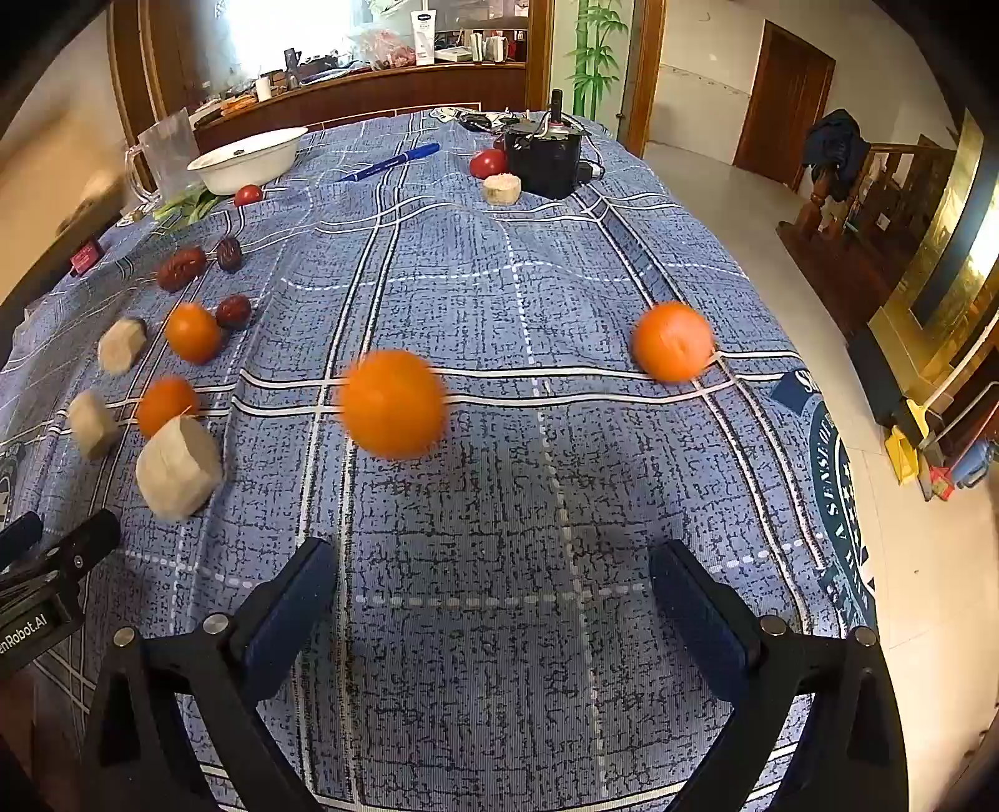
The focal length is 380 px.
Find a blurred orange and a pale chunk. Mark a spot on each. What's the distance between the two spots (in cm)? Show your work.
Blurred orange: pixel (391, 402), depth ≈ 10.6 cm
Pale chunk: pixel (179, 469), depth ≈ 10.0 cm
Difference in the image plane ≈ 8.3 cm
Depth difference = 10.6 - 10.0 = 0.6 cm
Total distance = √(difference in the image plane² + depth difference²) = √(8.3² + 0.6²) = 8.3 cm
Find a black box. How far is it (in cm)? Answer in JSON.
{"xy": [542, 157], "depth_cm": 22.0}
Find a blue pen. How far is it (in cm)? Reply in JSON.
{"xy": [389, 162], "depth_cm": 30.0}
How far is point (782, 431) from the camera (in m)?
0.12
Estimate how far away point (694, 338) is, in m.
0.14
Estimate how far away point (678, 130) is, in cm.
269.2
